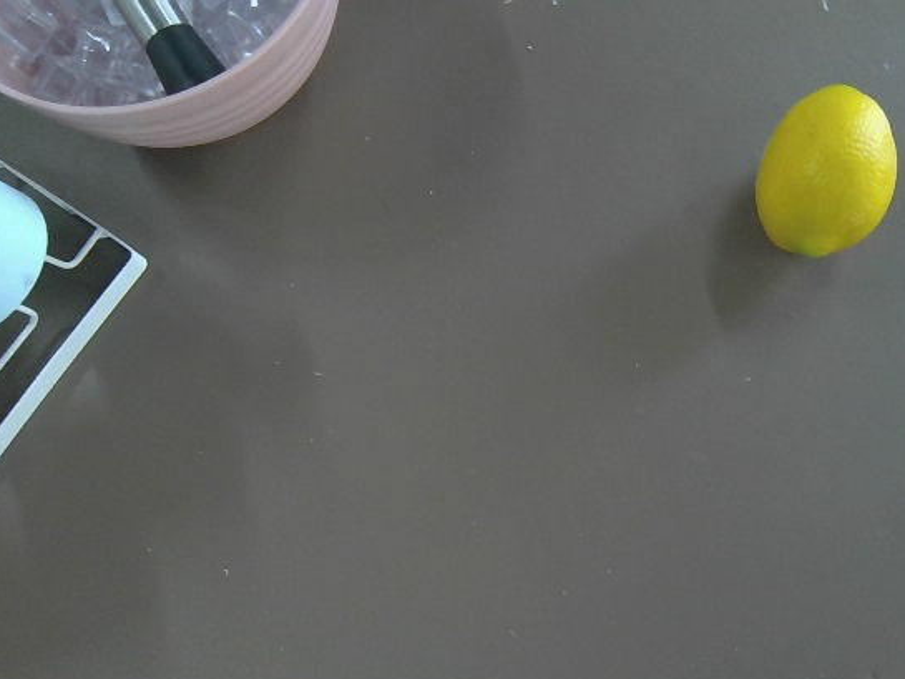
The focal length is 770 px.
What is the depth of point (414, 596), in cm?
39.0
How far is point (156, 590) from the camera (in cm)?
39.3
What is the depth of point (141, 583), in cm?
39.4
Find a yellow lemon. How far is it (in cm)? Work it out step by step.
Pixel: (829, 165)
Endpoints: (802, 253), (856, 91)
Size in pixels = sqrt((856 - 802)**2 + (253 - 91)**2) = 171 px
Physical size ~ 8.1 cm
Depth = focal length * physical size / size in pixels = 770 * 8.1 / 171 = 36.5 cm
